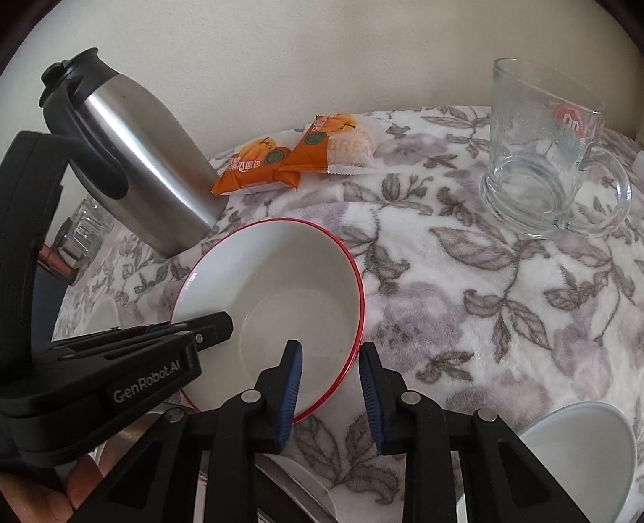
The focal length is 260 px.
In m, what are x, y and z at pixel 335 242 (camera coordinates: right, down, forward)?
(0.007, -0.009, 0.126)

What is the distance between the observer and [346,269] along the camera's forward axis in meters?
0.126

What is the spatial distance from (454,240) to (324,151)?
0.441 ft

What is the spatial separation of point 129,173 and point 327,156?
18.9 cm

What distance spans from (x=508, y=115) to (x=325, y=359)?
190 mm

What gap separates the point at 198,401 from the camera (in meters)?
0.107

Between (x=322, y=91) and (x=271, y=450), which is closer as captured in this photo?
(x=271, y=450)

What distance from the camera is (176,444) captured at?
49 mm

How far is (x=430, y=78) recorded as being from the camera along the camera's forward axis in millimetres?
270

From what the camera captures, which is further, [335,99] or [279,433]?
[335,99]

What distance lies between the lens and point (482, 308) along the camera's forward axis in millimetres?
137

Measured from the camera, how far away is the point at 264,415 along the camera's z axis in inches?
2.73

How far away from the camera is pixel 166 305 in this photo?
23.1 cm

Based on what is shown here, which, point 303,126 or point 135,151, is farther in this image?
point 303,126

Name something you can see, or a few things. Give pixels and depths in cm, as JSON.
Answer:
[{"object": "brushed-steel jug", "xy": [142, 165], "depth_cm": 18.8}]

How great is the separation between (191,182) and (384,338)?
0.238 meters

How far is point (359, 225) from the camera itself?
0.640 ft

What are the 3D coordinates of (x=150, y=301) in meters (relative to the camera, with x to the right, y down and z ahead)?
(-0.194, 0.042, 0.242)
